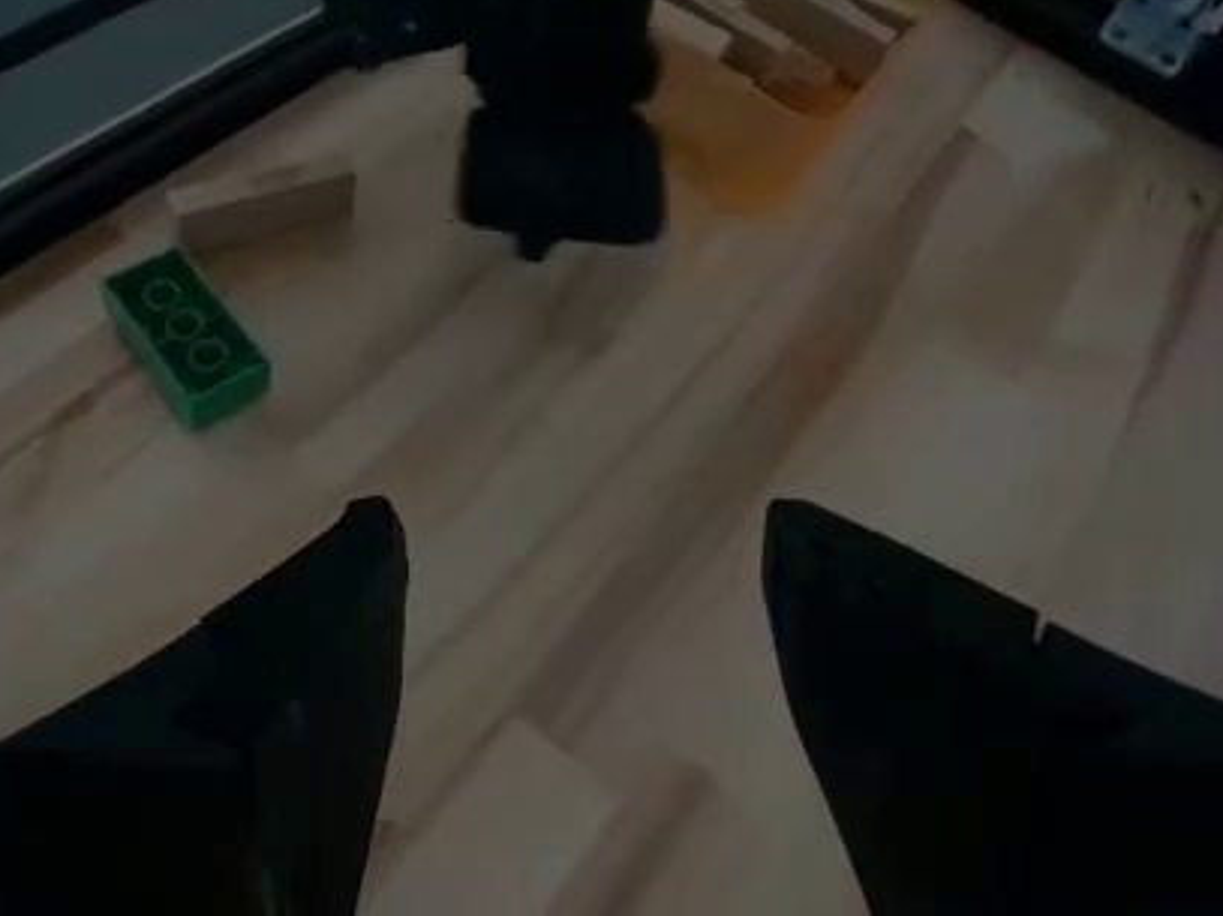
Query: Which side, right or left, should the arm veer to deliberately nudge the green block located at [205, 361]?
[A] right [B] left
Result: B
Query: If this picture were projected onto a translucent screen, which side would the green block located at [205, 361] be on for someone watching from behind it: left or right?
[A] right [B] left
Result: A
